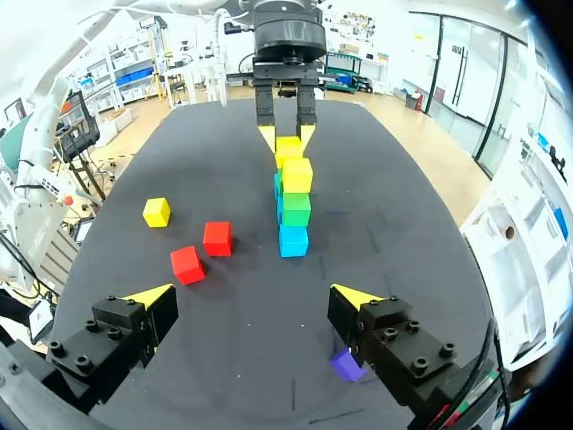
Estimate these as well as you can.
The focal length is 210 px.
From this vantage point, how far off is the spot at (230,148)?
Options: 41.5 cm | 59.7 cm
41.5 cm

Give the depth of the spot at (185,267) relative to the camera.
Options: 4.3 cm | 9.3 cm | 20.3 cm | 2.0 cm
20.3 cm

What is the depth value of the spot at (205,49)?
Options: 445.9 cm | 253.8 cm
253.8 cm

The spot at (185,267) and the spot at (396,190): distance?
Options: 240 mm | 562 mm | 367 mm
367 mm

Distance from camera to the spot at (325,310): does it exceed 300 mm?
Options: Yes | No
No

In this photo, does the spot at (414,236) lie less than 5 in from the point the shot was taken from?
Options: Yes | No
No

